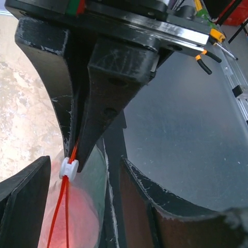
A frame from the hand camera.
the slider at 68,168 horizontal side vs hand: left
